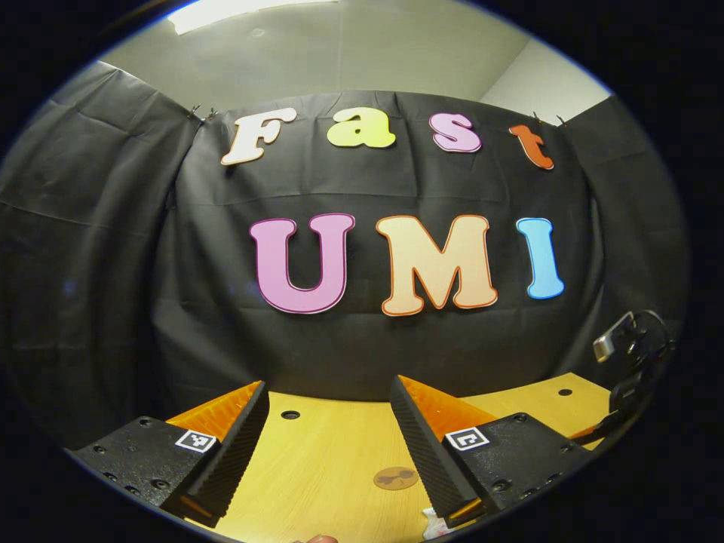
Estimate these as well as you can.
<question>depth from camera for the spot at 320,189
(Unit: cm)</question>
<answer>68.4 centimeters</answer>
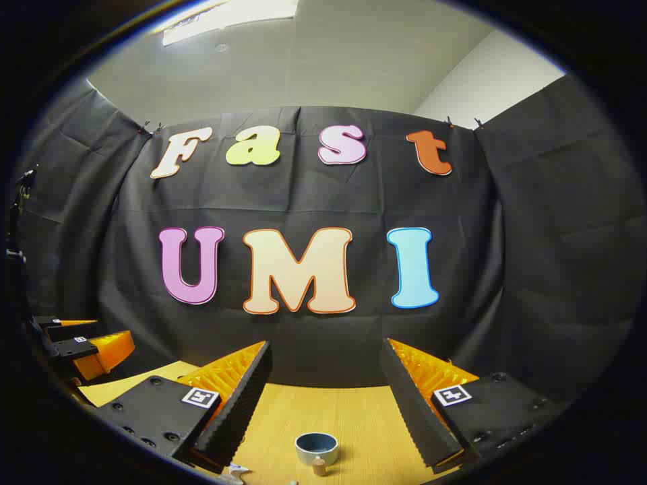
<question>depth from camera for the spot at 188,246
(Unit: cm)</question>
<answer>64.5 centimeters</answer>
